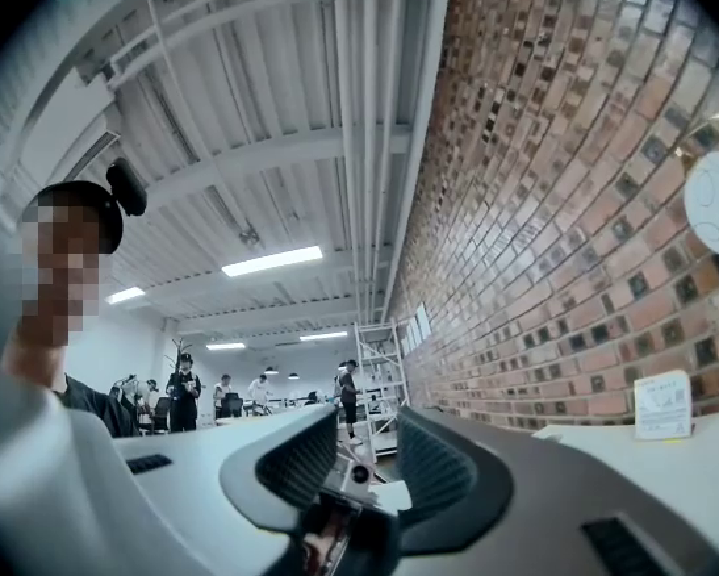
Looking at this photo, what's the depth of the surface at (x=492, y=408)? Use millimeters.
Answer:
734 mm
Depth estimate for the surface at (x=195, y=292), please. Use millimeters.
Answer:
2986 mm
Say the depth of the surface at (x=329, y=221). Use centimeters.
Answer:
252.4 cm
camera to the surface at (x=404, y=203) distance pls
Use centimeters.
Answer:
184.9 cm
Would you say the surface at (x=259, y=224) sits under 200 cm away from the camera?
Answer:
no
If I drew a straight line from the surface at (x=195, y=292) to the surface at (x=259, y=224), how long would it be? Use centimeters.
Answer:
195.3 cm
